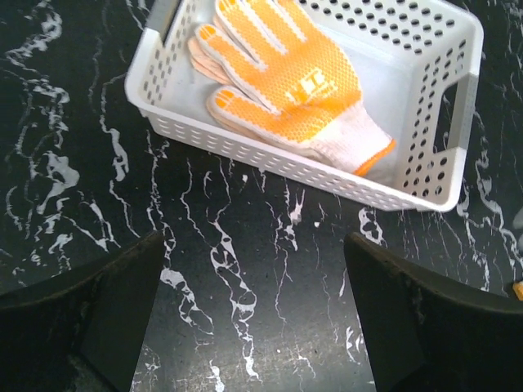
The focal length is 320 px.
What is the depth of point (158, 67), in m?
0.271
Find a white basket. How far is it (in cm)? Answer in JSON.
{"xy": [409, 49], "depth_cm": 37.3}
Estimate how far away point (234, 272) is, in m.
0.318
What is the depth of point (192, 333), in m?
0.302
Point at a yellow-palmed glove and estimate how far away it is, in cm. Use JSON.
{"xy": [300, 101], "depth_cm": 32.4}
